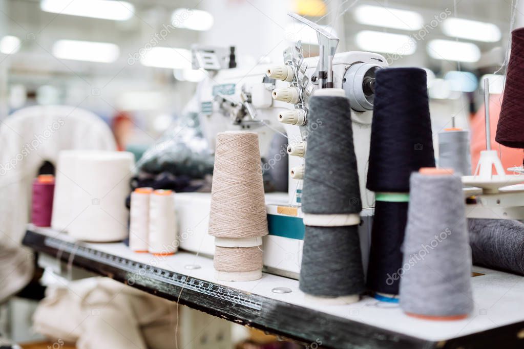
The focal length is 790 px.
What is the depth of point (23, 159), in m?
1.867
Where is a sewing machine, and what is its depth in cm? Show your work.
Location: (281, 114)
Edges: (265, 265), (309, 22)
Apparent size = sqrt((309 - 265)^2 + (265 - 22)^2) = 247 px
Physical size: about 38.6 cm
Distance from the camera = focal length * physical size / apparent size = 790 * 38.6 / 247 = 123.5 cm
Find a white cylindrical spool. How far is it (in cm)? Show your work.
Location: (93, 194)
Edges: (89, 240), (98, 150)
Apparent size = sqrt((98 - 89)^2 + (240 - 150)^2) = 90 px
Physical size: about 18.1 cm
Distance from the camera = focal length * physical size / apparent size = 790 * 18.1 / 90 = 158.9 cm
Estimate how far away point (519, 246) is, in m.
1.185
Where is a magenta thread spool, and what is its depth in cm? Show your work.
Location: (42, 200)
Edges: (40, 226), (45, 175)
Apparent size = sqrt((45 - 40)^2 + (226 - 175)^2) = 51 px
Physical size: about 11.7 cm
Distance from the camera = focal length * physical size / apparent size = 790 * 11.7 / 51 = 181.2 cm
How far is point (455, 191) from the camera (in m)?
0.972
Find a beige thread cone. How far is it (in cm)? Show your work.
Location: (237, 188)
Edges: (236, 131), (238, 238)
Apparent size = sqrt((238 - 236)^2 + (238 - 131)^2) = 107 px
Physical size: about 16.2 cm
Distance from the camera = focal length * physical size / apparent size = 790 * 16.2 / 107 = 119.6 cm
